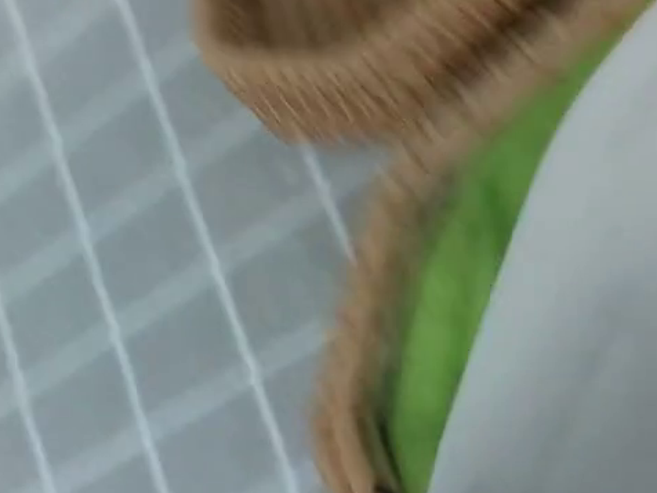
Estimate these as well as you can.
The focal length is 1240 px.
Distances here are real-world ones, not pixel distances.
Pixel (336,189) lies at a distance from pixel (134,361) of about 95 millimetres.
Measured from the camera, the closer of pixel (218,109) and pixel (649,260) is pixel (649,260).
The camera is separated from pixel (134,361) by 427 millimetres.
Judging by eye, pixel (610,450) is 94 millimetres from the camera.
Pixel (610,450) and pixel (550,453) sit about 5 millimetres from each other.
Seen from the camera, pixel (550,453) lies at a depth of 97 millimetres.
Pixel (336,189) is at a depth of 398 millimetres.
